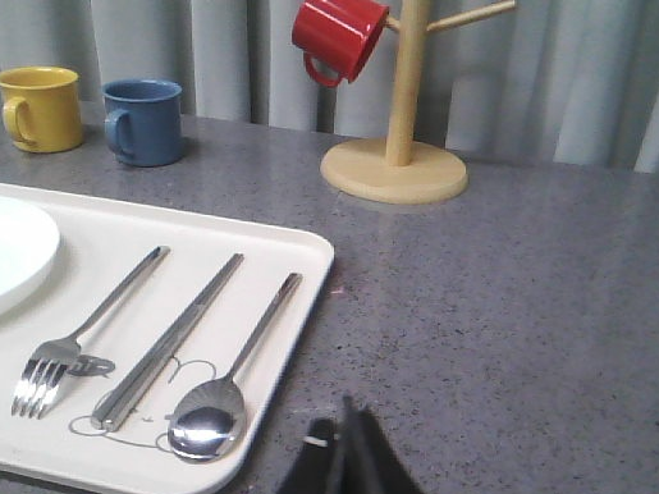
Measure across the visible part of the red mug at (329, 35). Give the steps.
Actual size ≈ 7.4 cm
Edge pixels: (294, 21), (370, 51)
Size in the image = √((370 - 294)² + (51 - 21)²) = 82 px
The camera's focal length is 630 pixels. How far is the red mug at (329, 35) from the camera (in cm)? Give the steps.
Depth = focal length · actual size / size in the image = 630 · 7.4 / 82 = 56.9 cm
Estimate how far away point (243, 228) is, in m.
0.505
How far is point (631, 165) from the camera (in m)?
0.704
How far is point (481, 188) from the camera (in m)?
0.623
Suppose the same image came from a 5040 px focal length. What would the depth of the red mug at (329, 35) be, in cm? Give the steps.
Depth = focal length · actual size / size in the image = 5040 · 7.4 / 82 = 454.8 cm
